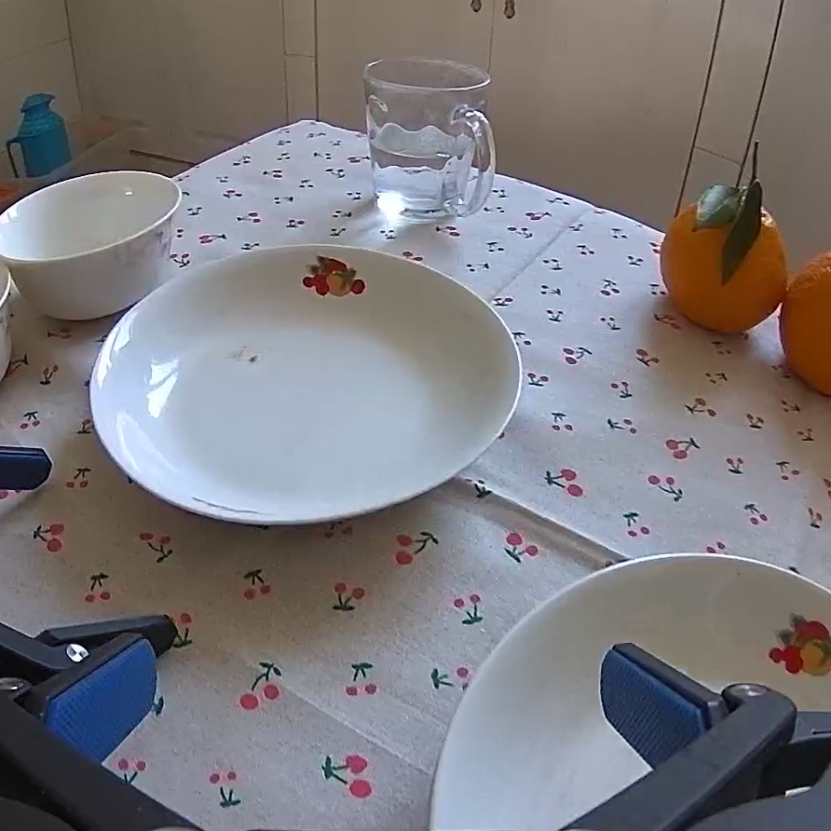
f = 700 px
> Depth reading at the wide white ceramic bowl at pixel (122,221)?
36.9 cm, roughly.
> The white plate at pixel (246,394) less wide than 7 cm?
no
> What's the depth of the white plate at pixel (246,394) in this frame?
Its depth is about 31.4 cm.
